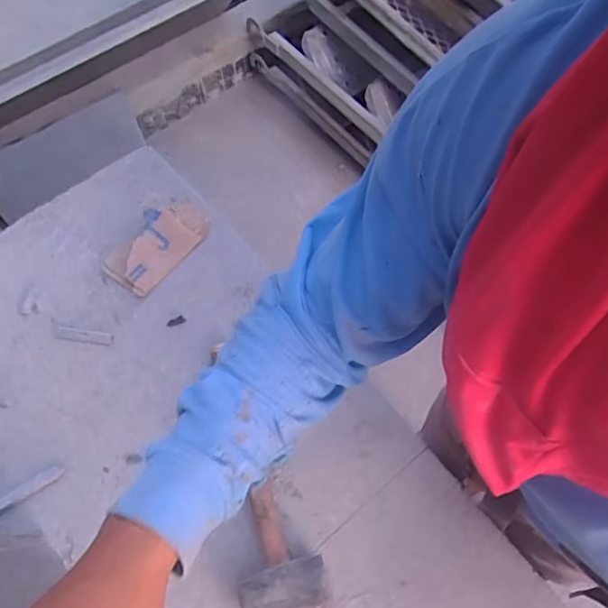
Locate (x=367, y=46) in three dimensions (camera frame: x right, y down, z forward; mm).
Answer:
(211, -853, 1732)

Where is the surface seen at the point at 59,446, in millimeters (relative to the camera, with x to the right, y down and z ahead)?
(-308, 178, 657)

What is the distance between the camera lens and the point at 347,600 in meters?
0.594

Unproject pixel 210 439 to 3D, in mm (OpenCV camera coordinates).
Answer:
(-59, 86, 333)

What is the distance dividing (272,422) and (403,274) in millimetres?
138

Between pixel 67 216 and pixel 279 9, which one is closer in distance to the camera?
pixel 67 216

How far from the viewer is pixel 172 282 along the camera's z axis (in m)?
0.758

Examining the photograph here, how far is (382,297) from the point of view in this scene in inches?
13.42

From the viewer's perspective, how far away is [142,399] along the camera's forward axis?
692 millimetres

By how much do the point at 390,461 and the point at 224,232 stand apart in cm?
41.0

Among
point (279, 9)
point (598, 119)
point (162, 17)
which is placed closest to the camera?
point (598, 119)

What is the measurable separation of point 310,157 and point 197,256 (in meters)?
1.085

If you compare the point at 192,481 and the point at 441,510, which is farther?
the point at 441,510

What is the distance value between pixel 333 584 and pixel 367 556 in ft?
0.165

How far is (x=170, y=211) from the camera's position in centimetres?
79.3

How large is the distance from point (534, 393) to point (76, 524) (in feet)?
1.907

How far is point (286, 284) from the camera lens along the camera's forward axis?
0.405 metres

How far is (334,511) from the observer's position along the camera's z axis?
2.085 feet

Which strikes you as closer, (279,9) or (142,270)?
(142,270)

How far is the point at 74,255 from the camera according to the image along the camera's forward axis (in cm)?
78.4

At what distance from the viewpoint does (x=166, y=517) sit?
30.3 centimetres

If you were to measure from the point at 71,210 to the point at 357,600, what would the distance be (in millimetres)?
680

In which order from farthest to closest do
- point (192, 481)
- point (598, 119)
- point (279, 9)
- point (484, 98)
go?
point (279, 9)
point (192, 481)
point (484, 98)
point (598, 119)
